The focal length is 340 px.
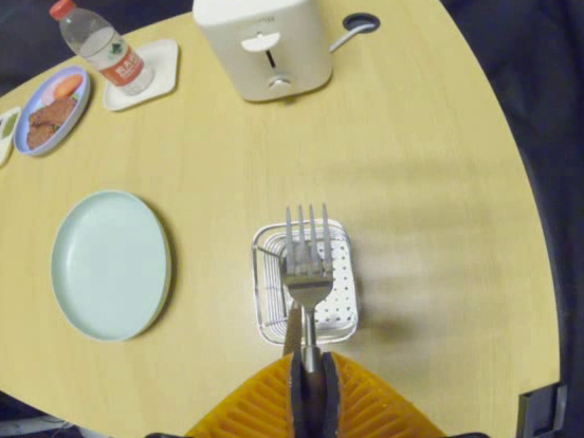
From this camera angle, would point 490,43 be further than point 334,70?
Yes

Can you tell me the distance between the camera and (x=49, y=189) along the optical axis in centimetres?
46.2

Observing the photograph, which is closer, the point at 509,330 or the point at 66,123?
the point at 509,330

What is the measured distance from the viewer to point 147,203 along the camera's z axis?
1.356ft

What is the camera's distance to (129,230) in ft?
1.305

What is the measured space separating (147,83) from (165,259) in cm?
32.8

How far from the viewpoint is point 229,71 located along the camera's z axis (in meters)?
0.351

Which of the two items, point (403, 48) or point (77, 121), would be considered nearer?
point (403, 48)

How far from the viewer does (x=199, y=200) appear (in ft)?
1.312

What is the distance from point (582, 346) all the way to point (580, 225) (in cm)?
31.5

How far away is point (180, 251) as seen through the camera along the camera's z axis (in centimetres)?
38.4

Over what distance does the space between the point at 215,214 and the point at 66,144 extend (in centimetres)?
35.0

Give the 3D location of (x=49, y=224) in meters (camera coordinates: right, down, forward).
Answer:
(-0.390, 0.015, 0.441)

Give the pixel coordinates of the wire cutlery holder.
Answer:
[343, 311]

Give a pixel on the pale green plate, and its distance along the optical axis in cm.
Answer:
[109, 265], 39.2 cm

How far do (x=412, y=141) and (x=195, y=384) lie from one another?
16.06 inches

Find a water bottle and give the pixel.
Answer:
[104,46]

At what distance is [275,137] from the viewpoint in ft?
1.329

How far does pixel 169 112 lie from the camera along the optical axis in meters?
0.451

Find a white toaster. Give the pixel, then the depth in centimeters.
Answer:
(263,26), 27.2 centimeters

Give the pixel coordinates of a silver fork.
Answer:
[308,260]

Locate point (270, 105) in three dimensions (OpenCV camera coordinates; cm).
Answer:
(-3.0, -16.8, 41.9)
